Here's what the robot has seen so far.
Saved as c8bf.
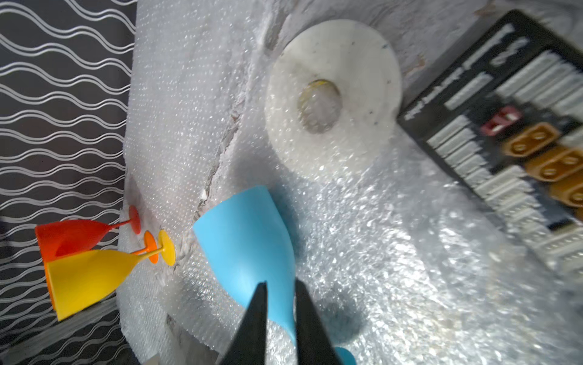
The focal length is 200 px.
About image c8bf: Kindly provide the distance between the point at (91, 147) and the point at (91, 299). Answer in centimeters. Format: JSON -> {"value_cm": 33.2}
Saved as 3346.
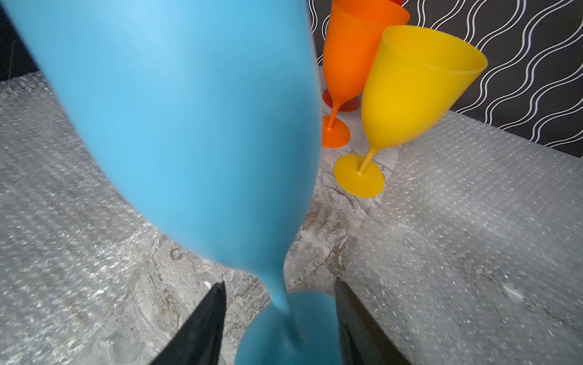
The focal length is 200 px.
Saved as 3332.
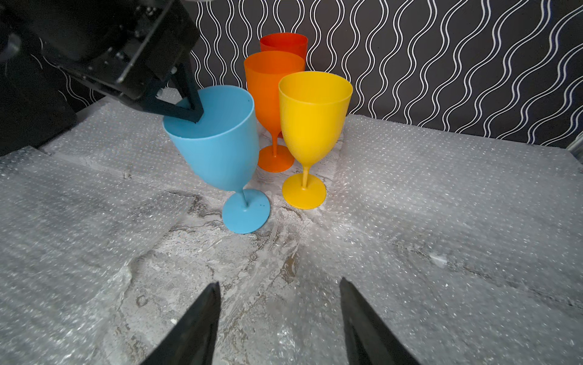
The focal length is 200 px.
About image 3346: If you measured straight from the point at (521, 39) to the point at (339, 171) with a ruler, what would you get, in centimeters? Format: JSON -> {"value_cm": 36.7}
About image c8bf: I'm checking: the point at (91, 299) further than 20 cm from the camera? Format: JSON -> {"value": true}
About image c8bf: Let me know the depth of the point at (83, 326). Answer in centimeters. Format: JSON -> {"value_cm": 78.6}
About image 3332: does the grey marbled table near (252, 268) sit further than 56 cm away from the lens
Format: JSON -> {"value": false}
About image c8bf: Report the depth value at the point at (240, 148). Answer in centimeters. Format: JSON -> {"value_cm": 25.6}
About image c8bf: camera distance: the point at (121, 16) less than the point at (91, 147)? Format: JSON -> {"value": true}
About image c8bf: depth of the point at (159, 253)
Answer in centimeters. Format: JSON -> {"value_cm": 45.6}
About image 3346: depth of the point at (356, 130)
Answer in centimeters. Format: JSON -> {"value_cm": 37.0}
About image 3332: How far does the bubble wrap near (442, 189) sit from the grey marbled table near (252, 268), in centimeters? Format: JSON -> {"value_cm": 34.4}
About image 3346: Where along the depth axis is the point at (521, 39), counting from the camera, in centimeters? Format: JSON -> {"value_cm": 33.2}
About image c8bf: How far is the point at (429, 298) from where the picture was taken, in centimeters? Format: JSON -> {"value_cm": 15.4}
